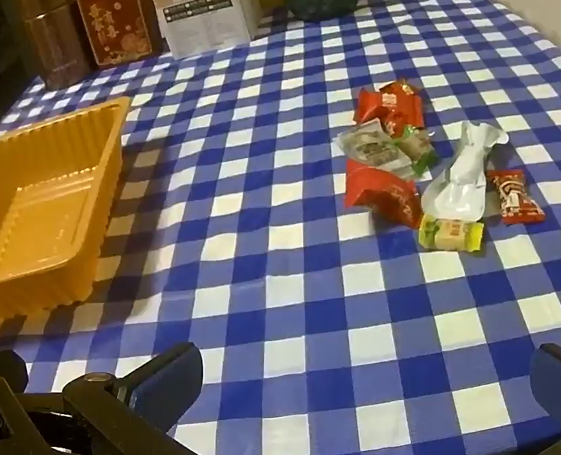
Relative to the camera, the spot at pixel 364,13 sits at a depth of 745 mm.
From the viewpoint of this photo, the spot at pixel 360,152 is 421 mm away.
The z-distance from the camera to the spot at pixel 358,236 is 374 mm.
Seen from the camera, the spot at pixel 57,171 lies at a depth of 559 mm.
